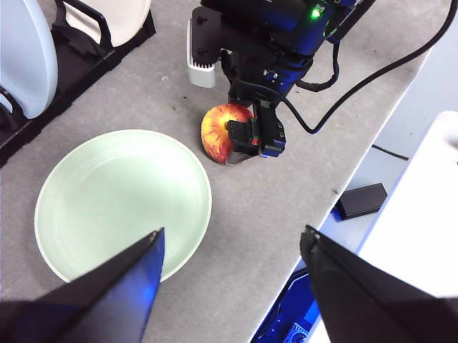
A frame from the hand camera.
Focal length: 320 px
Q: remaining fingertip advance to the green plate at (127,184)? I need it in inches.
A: 11 inches
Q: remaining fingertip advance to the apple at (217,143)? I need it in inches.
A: 10 inches
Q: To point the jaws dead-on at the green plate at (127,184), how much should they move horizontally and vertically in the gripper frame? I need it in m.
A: Left 0.14 metres / down 0.09 metres
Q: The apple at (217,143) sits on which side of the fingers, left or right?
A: Left
